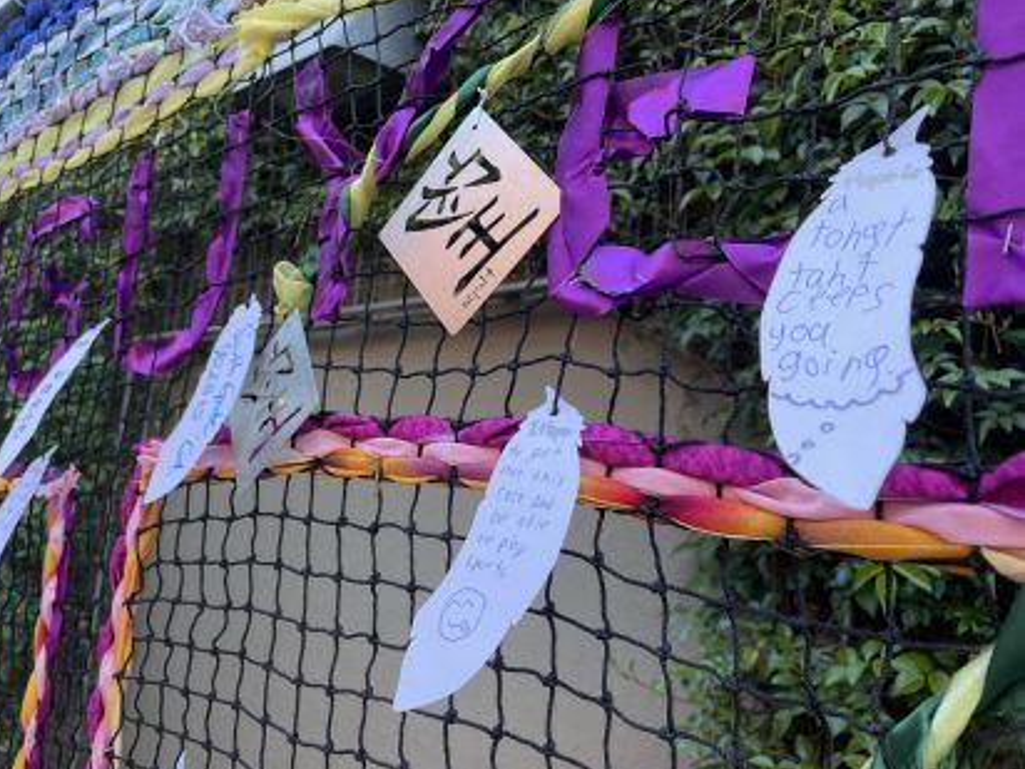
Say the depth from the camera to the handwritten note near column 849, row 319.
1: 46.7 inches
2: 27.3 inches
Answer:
2
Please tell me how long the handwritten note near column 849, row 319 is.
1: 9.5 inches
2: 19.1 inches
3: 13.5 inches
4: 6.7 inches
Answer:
4
